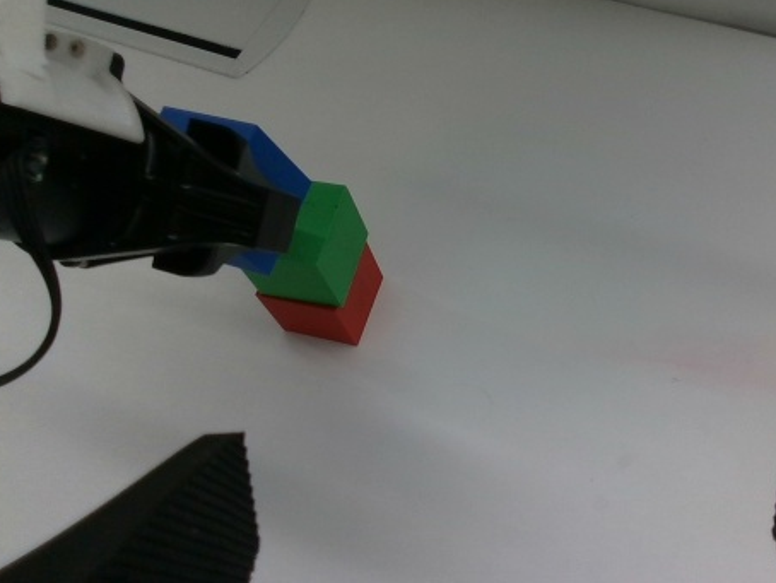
The blue cube at column 264, row 153: how far in front of the fingers, along the direction the hand points? Answer: 26 cm
What translation, sideways and vertical only, points the jaws at the blue cube at column 264, row 153? Answer: 12 cm to the left; 0 cm up
Must the end effector translate rightward to align with the green cube at column 320, row 243? Answer yes or no. Answer: No
By how much should the gripper move forward to bring its tips level with the green cube at column 320, row 243? Answer: 28 cm
